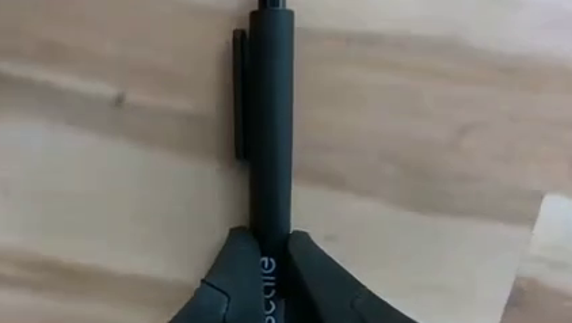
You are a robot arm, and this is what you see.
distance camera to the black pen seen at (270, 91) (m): 0.096
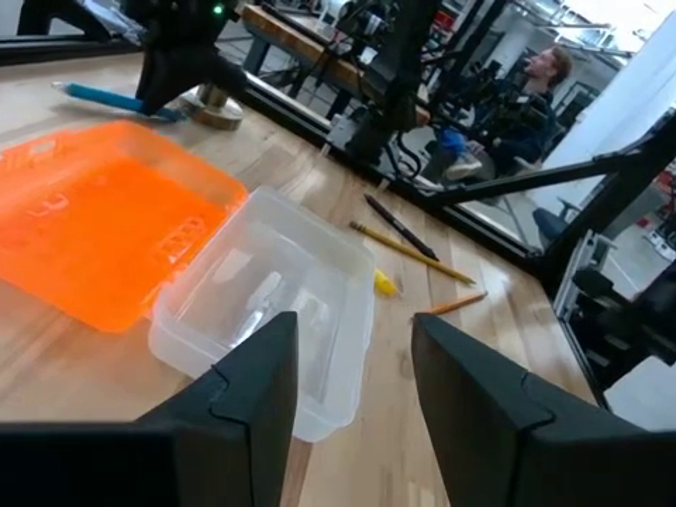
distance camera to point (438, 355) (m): 0.087
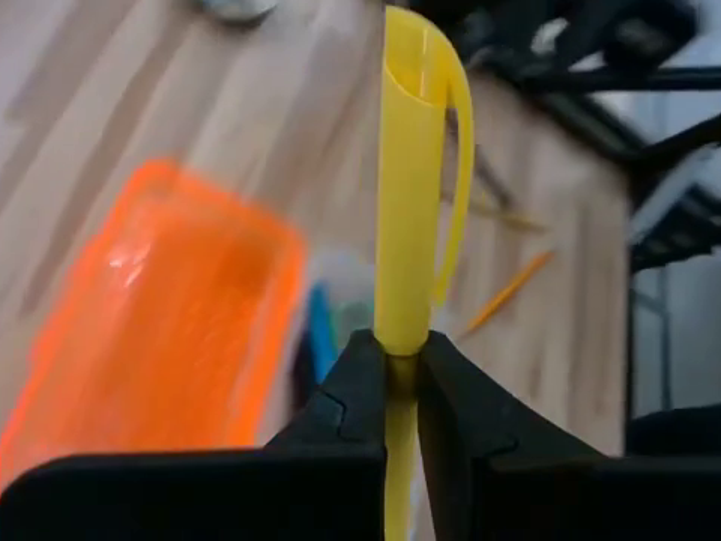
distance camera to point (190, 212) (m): 0.364
